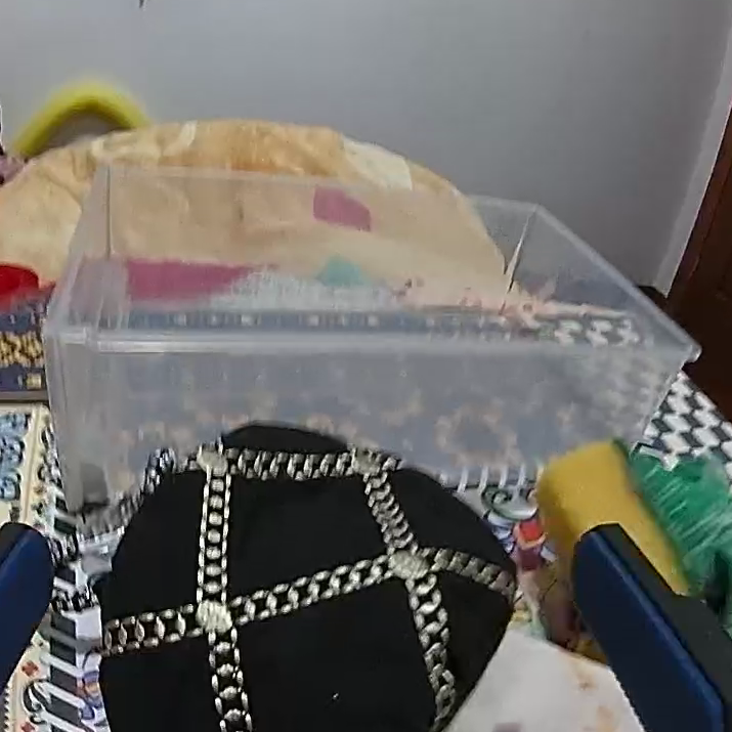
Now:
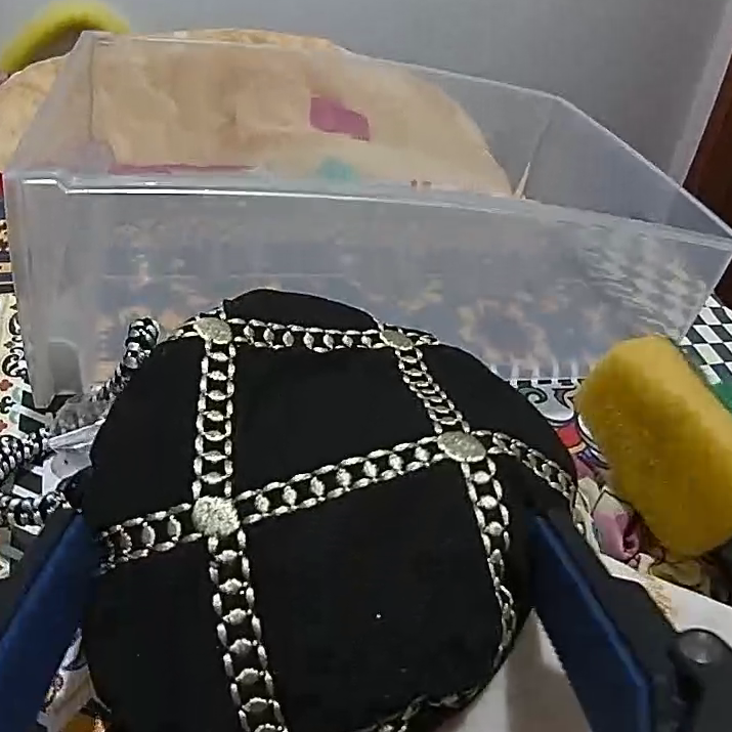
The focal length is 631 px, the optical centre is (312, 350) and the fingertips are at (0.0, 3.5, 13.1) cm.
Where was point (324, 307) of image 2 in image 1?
[306, 437]
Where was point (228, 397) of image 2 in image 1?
[225, 520]
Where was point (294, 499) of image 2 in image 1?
[274, 605]
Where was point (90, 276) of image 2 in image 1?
[114, 398]
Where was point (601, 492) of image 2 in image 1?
[551, 582]
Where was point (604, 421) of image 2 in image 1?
[557, 519]
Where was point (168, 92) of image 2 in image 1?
[181, 190]
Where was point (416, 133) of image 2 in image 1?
[416, 224]
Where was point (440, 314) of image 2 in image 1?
[420, 424]
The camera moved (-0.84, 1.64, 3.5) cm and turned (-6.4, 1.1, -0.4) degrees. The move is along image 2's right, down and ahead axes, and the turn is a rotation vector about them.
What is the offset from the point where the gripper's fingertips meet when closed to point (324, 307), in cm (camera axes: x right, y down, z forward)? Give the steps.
Same point in image 1: (306, 437)
Lens distortion: small
Corrected for the turn = (306, 437) rotated by (6.4, -1.1, 0.4) degrees = (294, 366)
Parallax in y = 366 − 307 = 59 px
Pixels from centre = 366 − 350 = 16 px
Depth = (focal length × move down − pixels from centre × move ahead) ÷ parallax = (631 × 1.64 − 16 × 3.5) ÷ 59 = (1034.84 − 56) ÷ 59 = 978.84 ÷ 59 = 16.6 cm
Right of the camera = (x − centre x) × depth ÷ focal length = (324 − 312) × 16.6 ÷ 631 = 0.3 cm
Down from the camera = (y − centre y) × depth ÷ focal length = (307 − 350) × 16.6 ÷ 631 = -1.1 cm
Offset = (right, down, depth) − fingertips = (0.3, -1.1, 16.6) − (0.0, 3.5, 13.1) = (0.3, -4.6, 3.5) cm
Would the fingertips close on that exact spot? no
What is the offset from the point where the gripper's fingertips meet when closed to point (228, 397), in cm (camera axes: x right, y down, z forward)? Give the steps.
Same point in image 1: (225, 520)
Lens distortion: too large to triangulate
Depth by eye ≈ 12.7 cm
Right of the camera = (x − centre x) × depth ÷ focal length = (228 − 312) × 12.7 ÷ 631 = -1.7 cm
Down from the camera = (y − centre y) × depth ÷ focal length = (397 − 350) × 12.7 ÷ 631 = 0.9 cm
Offset = (right, down, depth) − fingertips = (-1.7, 0.9, 12.7) − (0.0, 3.5, 13.1) = (-1.7, -2.6, -0.4) cm
Would the fingertips close on that exact spot? no
